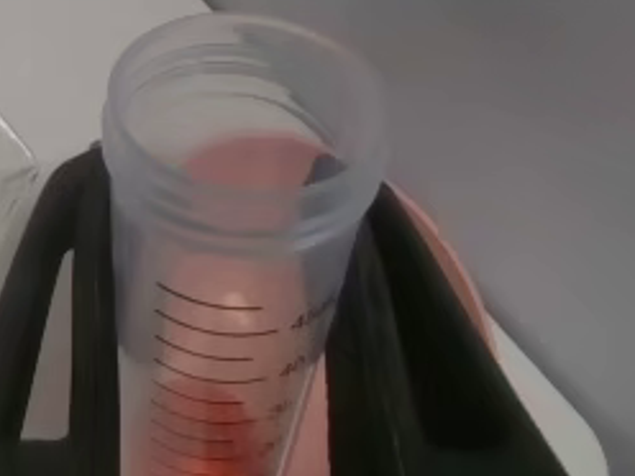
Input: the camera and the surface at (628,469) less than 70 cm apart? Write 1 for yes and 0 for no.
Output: 1
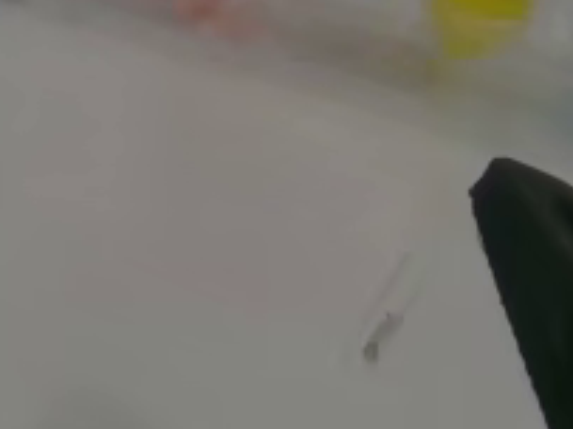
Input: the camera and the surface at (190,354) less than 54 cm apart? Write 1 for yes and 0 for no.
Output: 1
